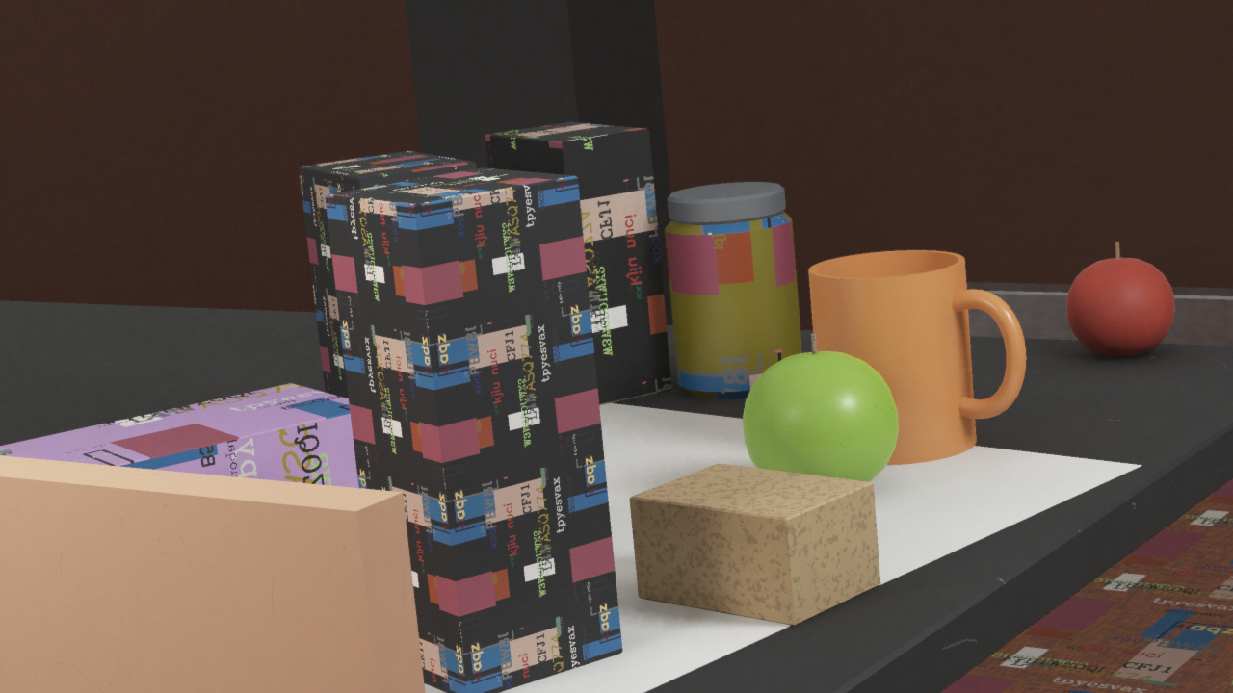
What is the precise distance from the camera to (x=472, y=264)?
90.1 centimetres

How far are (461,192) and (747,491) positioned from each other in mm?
199

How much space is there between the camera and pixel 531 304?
3.015 feet

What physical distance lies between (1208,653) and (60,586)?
2288mm

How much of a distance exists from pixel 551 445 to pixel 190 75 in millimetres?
4325

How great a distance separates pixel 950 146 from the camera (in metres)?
4.137

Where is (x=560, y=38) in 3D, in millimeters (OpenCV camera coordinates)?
(-63, -347, 2678)

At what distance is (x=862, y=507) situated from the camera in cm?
100.7

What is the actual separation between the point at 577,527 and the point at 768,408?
0.733ft

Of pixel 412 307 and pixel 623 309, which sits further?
pixel 623 309

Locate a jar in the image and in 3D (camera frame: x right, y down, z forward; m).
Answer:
[731,286], at (0.067, -0.035, 1.381)

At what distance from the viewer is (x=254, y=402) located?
1.211 metres

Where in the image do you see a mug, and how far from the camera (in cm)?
(916, 342), 120.5 cm

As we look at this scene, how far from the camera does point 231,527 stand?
0.676m

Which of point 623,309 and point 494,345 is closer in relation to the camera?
point 494,345

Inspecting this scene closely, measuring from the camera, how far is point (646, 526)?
1.022 metres

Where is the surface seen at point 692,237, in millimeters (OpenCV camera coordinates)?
(44, -63, 1383)

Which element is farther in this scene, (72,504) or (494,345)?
(494,345)

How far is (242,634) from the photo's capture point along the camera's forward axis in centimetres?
68.3
